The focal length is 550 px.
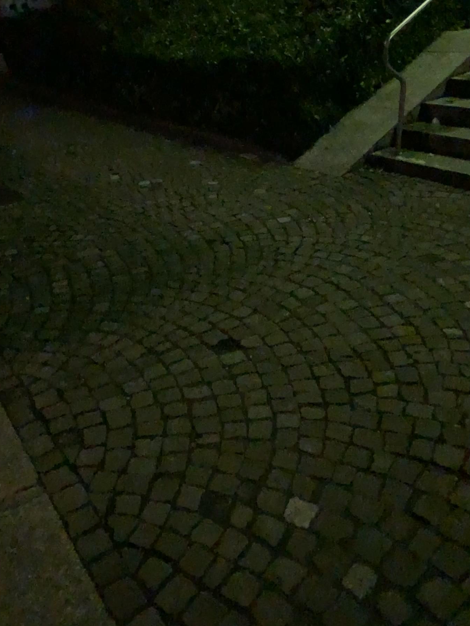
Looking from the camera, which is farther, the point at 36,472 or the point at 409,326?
the point at 409,326

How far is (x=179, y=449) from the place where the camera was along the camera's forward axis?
193cm

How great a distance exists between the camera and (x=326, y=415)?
2019 mm

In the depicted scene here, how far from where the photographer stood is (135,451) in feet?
6.34

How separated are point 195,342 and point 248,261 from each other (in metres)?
0.87

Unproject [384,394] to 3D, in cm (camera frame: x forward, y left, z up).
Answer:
(208, -56, -31)

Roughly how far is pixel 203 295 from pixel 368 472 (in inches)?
55.5

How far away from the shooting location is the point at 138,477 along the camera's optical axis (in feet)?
5.99

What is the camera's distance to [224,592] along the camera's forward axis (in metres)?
1.45

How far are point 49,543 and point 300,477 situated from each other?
778 mm

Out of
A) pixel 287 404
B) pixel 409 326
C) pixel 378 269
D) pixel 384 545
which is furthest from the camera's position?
pixel 378 269

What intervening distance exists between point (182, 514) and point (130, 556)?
0.64 feet

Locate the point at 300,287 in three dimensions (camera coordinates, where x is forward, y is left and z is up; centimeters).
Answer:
(289, -34, 13)

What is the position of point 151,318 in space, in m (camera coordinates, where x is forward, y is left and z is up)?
(2.75, 0.42, -0.03)

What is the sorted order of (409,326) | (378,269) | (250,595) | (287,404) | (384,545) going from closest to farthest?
(250,595)
(384,545)
(287,404)
(409,326)
(378,269)

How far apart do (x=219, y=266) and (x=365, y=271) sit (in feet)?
2.70

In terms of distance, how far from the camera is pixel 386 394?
208 centimetres

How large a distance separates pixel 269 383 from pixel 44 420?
88 cm

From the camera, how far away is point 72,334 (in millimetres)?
2695

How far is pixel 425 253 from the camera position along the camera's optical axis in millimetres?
3162

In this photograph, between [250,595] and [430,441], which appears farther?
[430,441]

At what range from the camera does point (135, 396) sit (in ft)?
7.23
